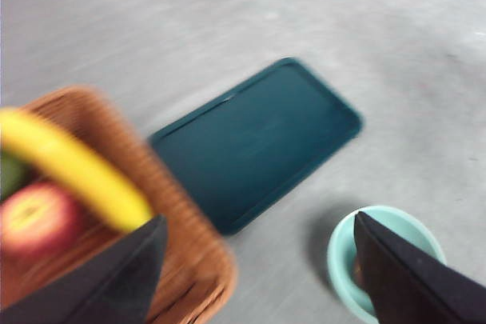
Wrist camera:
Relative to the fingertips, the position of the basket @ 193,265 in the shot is lower.
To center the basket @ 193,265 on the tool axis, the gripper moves 7.1 cm to the left and 18.2 cm down.
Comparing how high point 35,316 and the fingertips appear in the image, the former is lower.
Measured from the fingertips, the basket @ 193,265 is 27.7 cm away.
